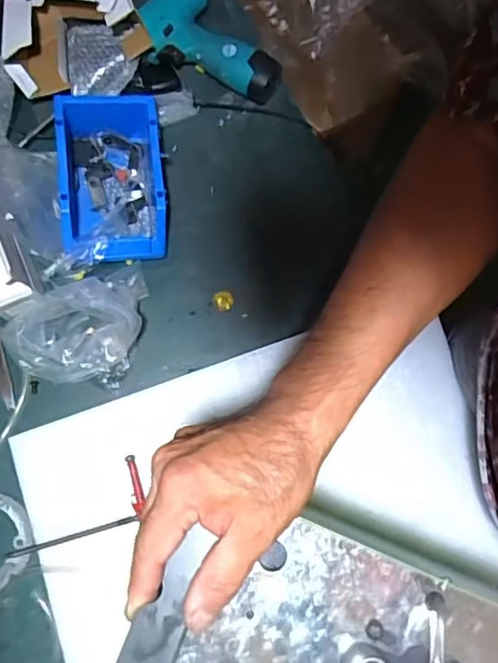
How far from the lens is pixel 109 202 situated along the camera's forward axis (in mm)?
689

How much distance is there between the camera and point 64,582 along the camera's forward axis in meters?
0.627

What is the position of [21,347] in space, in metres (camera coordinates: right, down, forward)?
(-0.251, 0.018, 0.636)

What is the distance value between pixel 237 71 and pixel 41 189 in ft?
0.911

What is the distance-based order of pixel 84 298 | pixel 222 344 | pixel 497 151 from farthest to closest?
pixel 222 344, pixel 84 298, pixel 497 151

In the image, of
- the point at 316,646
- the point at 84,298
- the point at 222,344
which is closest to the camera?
the point at 316,646

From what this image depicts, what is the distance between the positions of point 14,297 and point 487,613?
51.5 cm

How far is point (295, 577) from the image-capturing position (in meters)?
0.394

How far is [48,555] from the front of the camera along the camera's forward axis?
627 millimetres

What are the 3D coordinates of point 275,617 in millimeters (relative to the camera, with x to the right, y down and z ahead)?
(16, 184, 390)

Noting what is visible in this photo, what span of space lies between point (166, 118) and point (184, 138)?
33mm

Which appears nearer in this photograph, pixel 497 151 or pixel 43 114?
pixel 497 151

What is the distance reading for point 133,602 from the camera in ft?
1.120

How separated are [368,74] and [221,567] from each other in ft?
4.067

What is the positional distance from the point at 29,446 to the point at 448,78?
1.036 m

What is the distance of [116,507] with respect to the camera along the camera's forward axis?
63.6cm

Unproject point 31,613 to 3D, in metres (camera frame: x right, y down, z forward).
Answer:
(-0.231, 0.298, 0.625)

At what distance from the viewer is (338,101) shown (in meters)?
1.373

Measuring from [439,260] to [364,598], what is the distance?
0.225 metres

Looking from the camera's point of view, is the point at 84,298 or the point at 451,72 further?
the point at 451,72

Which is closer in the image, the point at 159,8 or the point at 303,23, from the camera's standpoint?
the point at 159,8

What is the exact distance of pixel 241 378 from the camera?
0.637 meters

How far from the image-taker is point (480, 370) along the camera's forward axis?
0.562 metres
